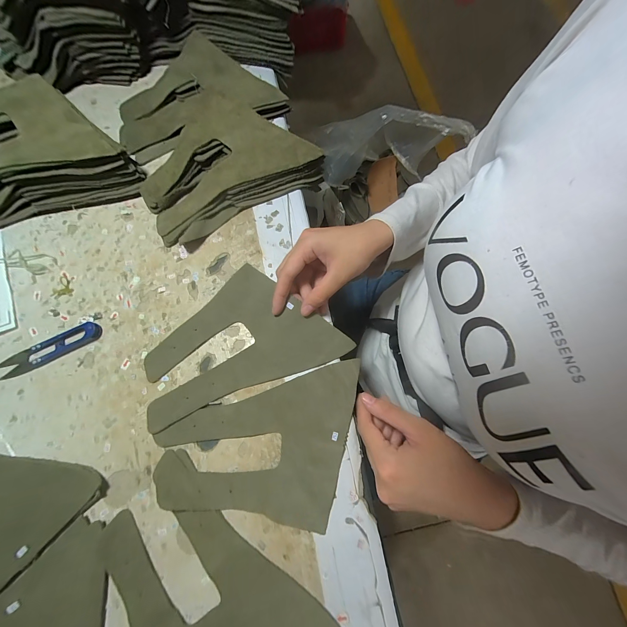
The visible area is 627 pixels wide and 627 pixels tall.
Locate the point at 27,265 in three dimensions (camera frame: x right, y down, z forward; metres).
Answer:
(-0.324, -0.055, 0.307)

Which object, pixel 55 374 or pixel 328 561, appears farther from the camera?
pixel 55 374

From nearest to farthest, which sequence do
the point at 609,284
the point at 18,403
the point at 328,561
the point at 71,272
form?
1. the point at 609,284
2. the point at 328,561
3. the point at 18,403
4. the point at 71,272

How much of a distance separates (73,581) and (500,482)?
35.5 cm

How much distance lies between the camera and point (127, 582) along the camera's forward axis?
229 mm

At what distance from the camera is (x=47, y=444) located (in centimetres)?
25.9

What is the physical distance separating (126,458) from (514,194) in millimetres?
380

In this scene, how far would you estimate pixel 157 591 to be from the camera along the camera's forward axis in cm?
22.8

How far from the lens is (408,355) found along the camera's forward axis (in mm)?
303

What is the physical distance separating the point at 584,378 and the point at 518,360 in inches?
1.17

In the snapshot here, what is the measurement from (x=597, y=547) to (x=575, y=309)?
217 mm

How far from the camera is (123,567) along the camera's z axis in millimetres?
231

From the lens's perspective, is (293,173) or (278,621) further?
(293,173)

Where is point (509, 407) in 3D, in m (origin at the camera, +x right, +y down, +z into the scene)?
(0.124, 0.059, 0.172)

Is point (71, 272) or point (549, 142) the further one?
point (71, 272)

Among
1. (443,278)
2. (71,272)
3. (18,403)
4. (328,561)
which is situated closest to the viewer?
(443,278)

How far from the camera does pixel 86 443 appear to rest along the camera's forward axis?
0.854ft

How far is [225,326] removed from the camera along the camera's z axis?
294 millimetres

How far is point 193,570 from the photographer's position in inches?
9.21

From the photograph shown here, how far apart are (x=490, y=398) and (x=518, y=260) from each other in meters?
0.091

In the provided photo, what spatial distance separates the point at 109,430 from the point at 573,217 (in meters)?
0.394

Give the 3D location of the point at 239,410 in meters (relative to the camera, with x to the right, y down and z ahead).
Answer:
(-0.074, 0.097, 0.270)

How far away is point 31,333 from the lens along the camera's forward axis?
0.290 m
